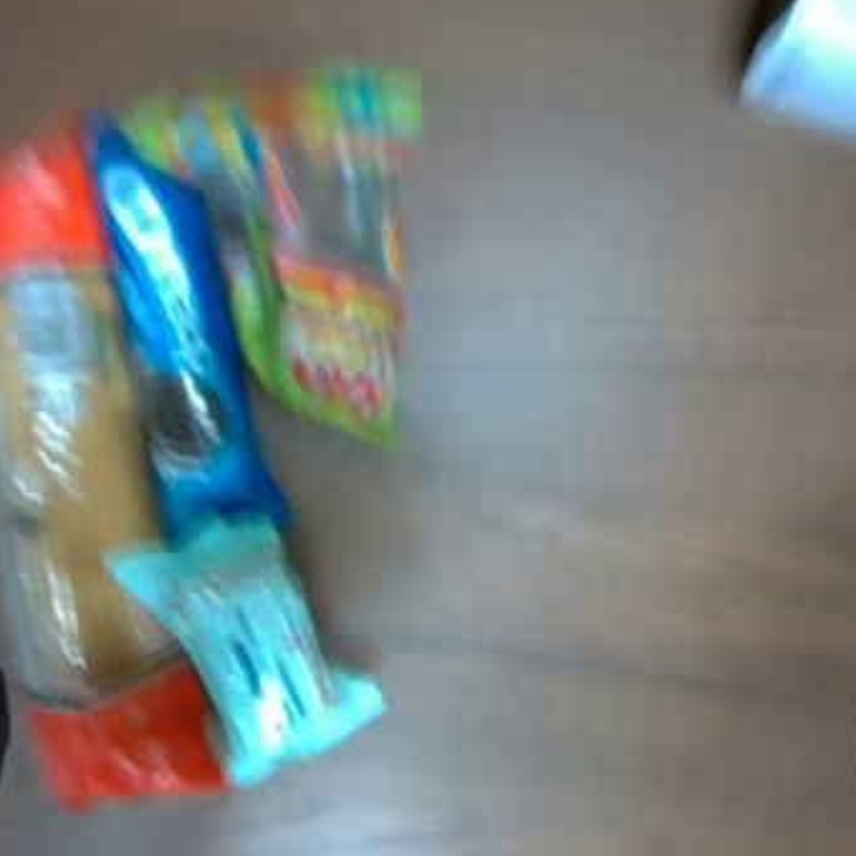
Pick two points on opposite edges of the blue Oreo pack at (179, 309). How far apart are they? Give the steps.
True span ≈ 16.0 cm
Opposite edges: (147, 164), (226, 514)
Span in the image = √((226 − 147)² + (514 − 164)²) = 359 px
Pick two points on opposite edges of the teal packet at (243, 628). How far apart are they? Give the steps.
True span ≈ 11.3 cm
Opposite edges: (191, 535), (314, 753)
Span in the image = √((314 − 191)² + (753 − 535)²) = 250 px
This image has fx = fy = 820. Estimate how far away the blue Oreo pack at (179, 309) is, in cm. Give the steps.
Depth = focal length × true span ÷ span in the image = 820 × 16.0 ÷ 359 = 36.5 cm
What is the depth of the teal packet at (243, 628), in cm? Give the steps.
Depth = focal length × true span ÷ span in the image = 820 × 11.3 ÷ 250 = 37.1 cm
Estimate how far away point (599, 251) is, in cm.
41.8
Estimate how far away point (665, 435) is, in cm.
42.1
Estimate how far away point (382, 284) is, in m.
0.371
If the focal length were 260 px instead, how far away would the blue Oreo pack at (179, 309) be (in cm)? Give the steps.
Depth = focal length × true span ÷ span in the image = 260 × 16.0 ÷ 359 = 11.6 cm
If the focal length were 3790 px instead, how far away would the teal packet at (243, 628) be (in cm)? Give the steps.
Depth = focal length × true span ÷ span in the image = 3790 × 11.3 ÷ 250 = 171.3 cm
